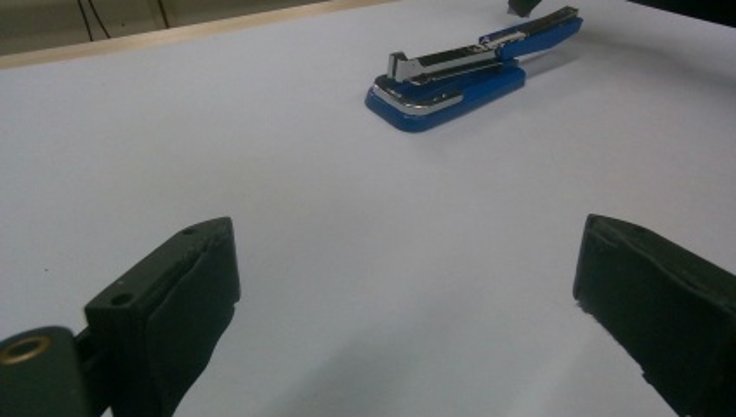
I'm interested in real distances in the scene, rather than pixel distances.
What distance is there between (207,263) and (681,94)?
1.291ft

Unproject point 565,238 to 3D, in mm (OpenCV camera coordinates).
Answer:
(100, 15, 191)

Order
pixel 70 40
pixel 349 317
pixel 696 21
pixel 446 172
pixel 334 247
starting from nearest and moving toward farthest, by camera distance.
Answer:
pixel 349 317
pixel 334 247
pixel 446 172
pixel 696 21
pixel 70 40

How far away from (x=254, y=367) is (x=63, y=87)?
0.268 metres

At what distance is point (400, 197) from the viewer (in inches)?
8.10

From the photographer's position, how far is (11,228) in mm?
178

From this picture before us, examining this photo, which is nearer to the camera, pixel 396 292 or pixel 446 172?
pixel 396 292

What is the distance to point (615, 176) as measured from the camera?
22.9 cm

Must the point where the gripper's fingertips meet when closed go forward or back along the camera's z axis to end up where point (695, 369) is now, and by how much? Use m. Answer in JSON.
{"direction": "back", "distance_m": 0.050}

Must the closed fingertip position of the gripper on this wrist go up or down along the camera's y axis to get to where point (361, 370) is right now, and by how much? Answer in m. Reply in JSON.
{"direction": "down", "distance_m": 0.052}

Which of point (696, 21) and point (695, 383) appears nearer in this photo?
point (695, 383)

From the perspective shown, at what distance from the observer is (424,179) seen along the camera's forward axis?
0.712 ft

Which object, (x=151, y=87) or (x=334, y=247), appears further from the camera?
(x=151, y=87)

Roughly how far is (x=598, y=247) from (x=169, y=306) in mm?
89

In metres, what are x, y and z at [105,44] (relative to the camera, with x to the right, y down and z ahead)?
(-0.267, -0.166, 0.378)

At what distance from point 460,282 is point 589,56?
314 millimetres

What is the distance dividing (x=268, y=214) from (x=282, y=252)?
0.027 meters

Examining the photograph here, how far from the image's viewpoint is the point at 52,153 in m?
0.219

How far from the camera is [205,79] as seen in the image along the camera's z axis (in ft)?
0.955

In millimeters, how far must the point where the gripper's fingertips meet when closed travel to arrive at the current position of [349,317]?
57

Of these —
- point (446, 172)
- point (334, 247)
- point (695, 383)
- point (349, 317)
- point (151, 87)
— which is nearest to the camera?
point (695, 383)

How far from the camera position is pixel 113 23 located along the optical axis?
1.160 metres

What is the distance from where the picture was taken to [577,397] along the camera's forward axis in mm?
136

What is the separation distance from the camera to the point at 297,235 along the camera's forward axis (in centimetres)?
18.3

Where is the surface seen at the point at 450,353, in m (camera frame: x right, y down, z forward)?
(0.032, 0.056, 0.145)

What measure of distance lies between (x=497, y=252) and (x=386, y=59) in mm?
217

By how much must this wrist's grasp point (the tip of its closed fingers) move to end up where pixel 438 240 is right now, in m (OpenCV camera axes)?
(0.025, 0.008, 0.072)
